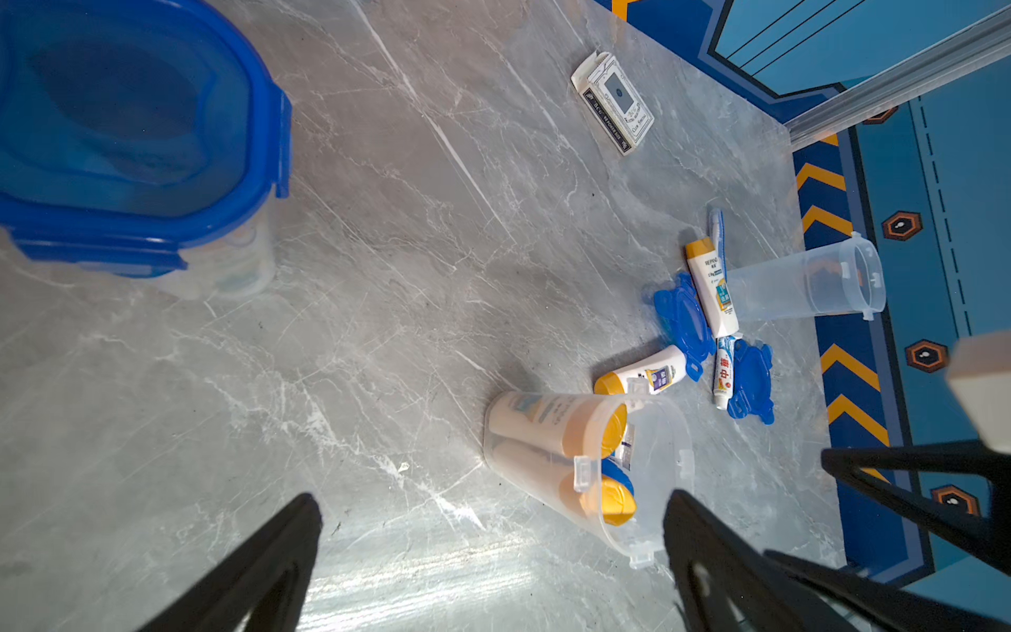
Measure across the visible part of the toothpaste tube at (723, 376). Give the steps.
Actual size ≈ 9.1 cm
Edges: (721, 409), (726, 336)
Size in the image = √((726 − 721)² + (409 − 336)²) = 73 px
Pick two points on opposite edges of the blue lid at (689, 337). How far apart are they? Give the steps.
Actual size ≈ 9.7 cm
Edges: (672, 291), (702, 371)
Size in the image = √((702 − 672)² + (371 − 291)²) = 85 px
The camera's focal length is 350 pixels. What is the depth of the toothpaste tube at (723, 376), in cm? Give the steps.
Depth = focal length × actual size ÷ size in the image = 350 × 9.1 ÷ 73 = 43.6 cm
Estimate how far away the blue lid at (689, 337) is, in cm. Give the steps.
Depth = focal length × actual size ÷ size in the image = 350 × 9.7 ÷ 85 = 39.9 cm
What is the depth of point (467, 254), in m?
0.313
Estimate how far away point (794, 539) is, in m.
0.494
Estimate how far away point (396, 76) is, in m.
0.304
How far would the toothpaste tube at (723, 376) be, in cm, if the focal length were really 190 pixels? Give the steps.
Depth = focal length × actual size ÷ size in the image = 190 × 9.1 ÷ 73 = 23.7 cm
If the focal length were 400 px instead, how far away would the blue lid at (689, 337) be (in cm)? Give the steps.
Depth = focal length × actual size ÷ size in the image = 400 × 9.7 ÷ 85 = 45.6 cm
